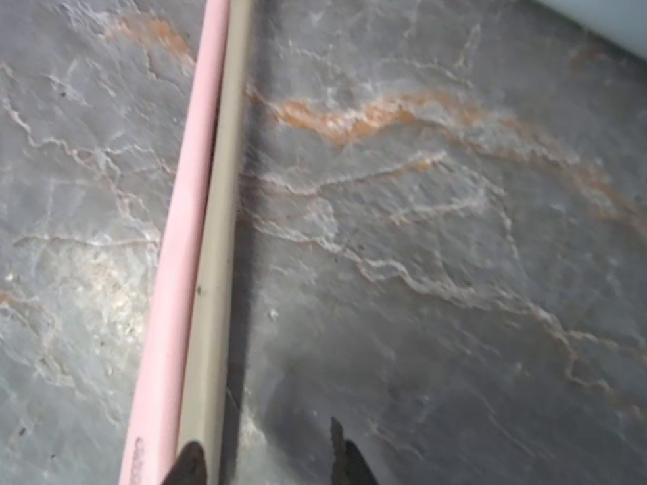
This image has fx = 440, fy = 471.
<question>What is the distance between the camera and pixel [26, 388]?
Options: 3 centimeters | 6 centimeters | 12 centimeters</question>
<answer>12 centimeters</answer>
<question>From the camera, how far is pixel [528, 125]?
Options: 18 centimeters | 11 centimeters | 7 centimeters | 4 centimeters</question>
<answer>11 centimeters</answer>
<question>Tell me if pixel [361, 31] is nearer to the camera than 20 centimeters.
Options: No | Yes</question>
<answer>Yes</answer>
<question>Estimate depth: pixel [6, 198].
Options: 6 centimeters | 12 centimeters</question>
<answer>12 centimeters</answer>
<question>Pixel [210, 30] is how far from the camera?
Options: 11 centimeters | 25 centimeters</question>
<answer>11 centimeters</answer>
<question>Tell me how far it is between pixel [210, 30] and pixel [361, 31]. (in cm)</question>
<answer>4 centimeters</answer>
